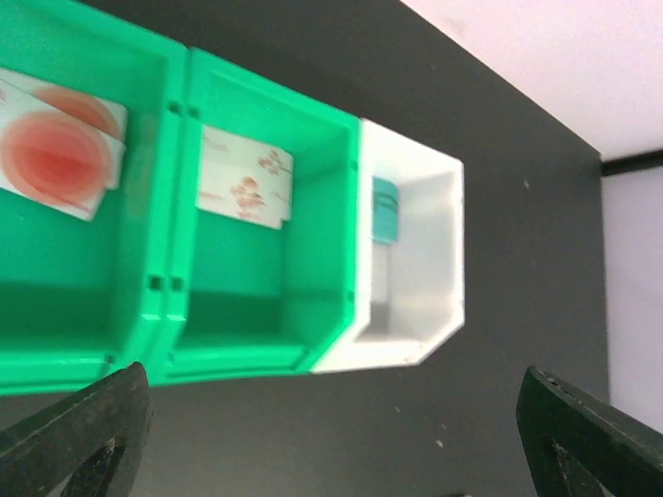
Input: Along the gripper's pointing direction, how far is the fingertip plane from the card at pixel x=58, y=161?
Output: About 6.0 in.
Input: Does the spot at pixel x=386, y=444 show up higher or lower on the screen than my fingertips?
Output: Lower.
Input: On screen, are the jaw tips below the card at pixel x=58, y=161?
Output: Yes.
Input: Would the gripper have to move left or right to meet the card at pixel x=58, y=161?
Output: Left.
